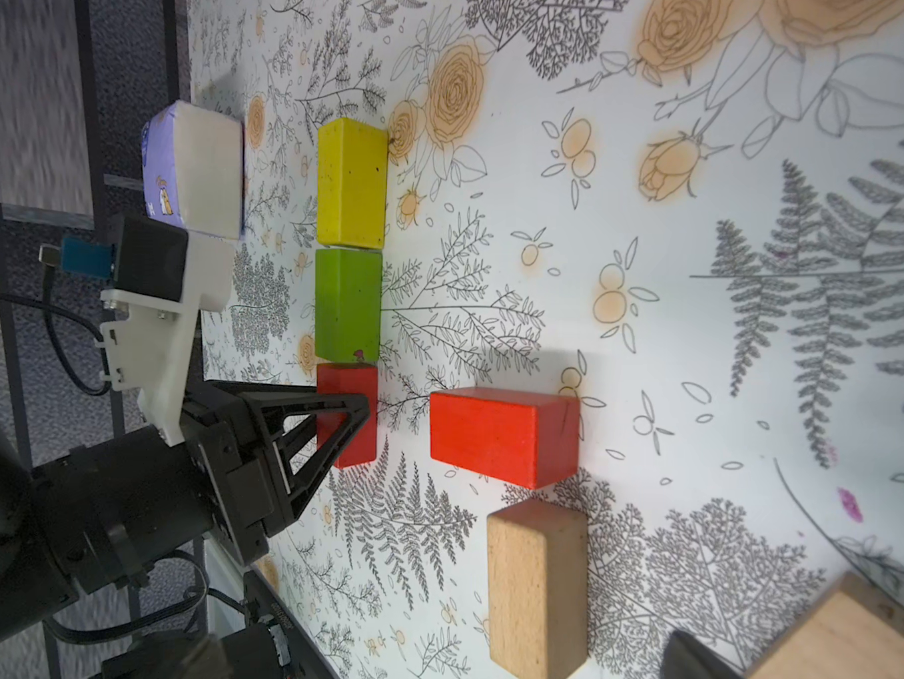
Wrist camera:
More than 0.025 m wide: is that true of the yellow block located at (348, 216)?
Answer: Yes.
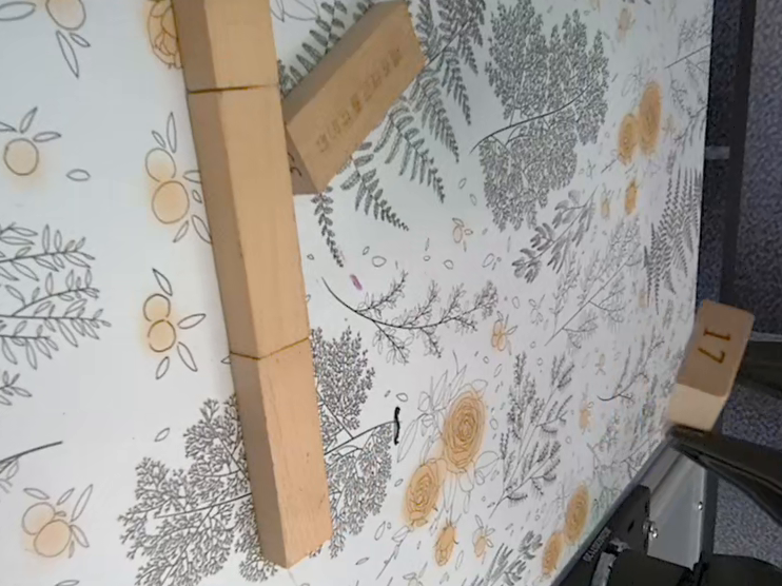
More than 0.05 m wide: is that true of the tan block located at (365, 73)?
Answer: No.
